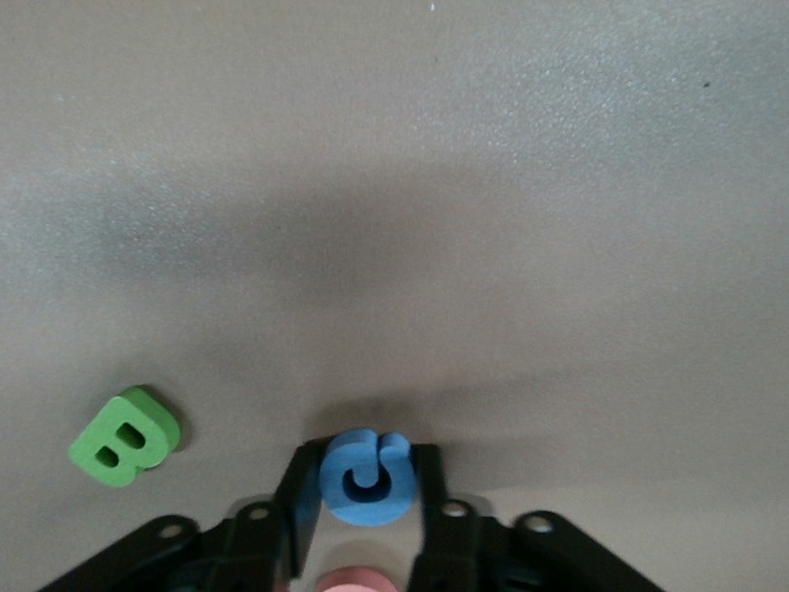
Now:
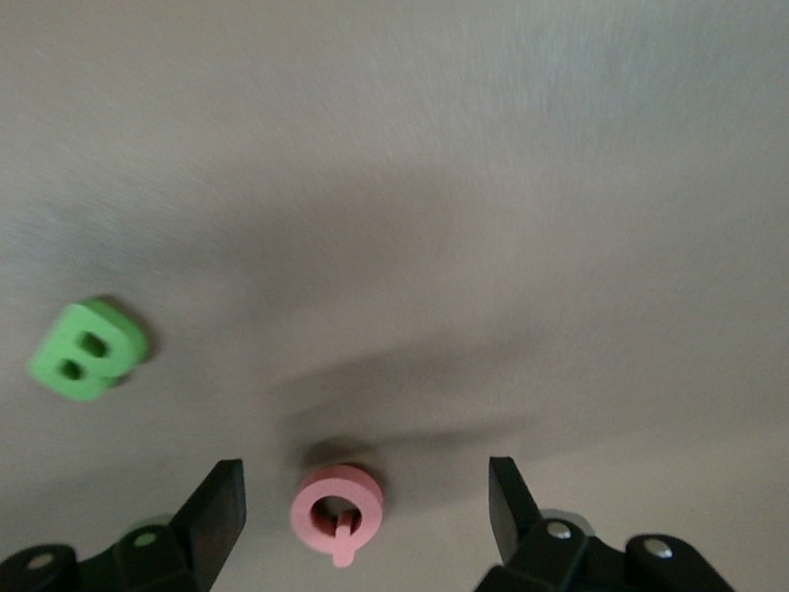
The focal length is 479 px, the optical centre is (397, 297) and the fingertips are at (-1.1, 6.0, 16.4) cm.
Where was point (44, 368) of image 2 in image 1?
[84, 454]
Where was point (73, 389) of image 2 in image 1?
[109, 475]
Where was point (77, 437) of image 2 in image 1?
[107, 515]
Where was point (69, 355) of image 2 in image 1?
[108, 444]
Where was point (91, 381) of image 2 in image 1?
[127, 469]
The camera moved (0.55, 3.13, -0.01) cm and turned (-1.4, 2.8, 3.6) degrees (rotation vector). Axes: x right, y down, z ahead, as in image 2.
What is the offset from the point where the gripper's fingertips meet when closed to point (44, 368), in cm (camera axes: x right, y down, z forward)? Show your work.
Same point in image 1: (84, 454)
Lens distortion: small
Without the rotation = (84, 454) rotated by (1.4, -2.8, -3.6) degrees = (63, 467)
Disparity in y = 467 - 368 = 99 px
Pixels from centre = 467 - 297 = 170 px
Depth = (focal length × move down - pixels from centre × move ahead) / disparity = (479 × 3.13 - 170 × (-0.01)) / 99 = (1499.27 - (-1.7)) / 99 = 1500.97 / 99 = 15.2 cm
Right of the camera = (x - centre x) × depth / focal length = (44 - 397) × 15.2 / 479 = -11.2 cm
Down from the camera = (y - centre y) × depth / focal length = (368 - 297) × 15.2 / 479 = 2.3 cm
Offset = (right, down, depth) - fingertips = (-11.2, 2.3, 15.2) - (-1.1, 6.0, 16.4) = (-10.1, -3.7, -1.2) cm
Between the fingers? no
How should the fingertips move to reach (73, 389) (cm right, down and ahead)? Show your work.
Same point in image 1: (109, 475)
Lens distortion: small
Without the rotation = (109, 475) rotated by (1.4, -2.8, -3.6) degrees = (91, 486)
Disparity in y = 486 - 389 = 97 px
Pixels from centre = 486 - 297 = 189 px
Depth = (focal length × move down - pixels from centre × move ahead) / disparity = (479 × 3.13 - 189 × (-0.01)) / 97 = (1499.27 - (-1.89)) / 97 = 1501.16 / 97 = 15.5 cm
Right of the camera = (x - centre x) × depth / focal length = (73 - 397) × 15.5 / 479 = -10.5 cm
Down from the camera = (y - centre y) × depth / focal length = (389 - 297) × 15.5 / 479 = 3.0 cm
Offset = (right, down, depth) - fingertips = (-10.5, 3.0, 15.5) - (-1.1, 6.0, 16.4) = (-9.4, -3.0, -0.9) cm
Between the fingers? no
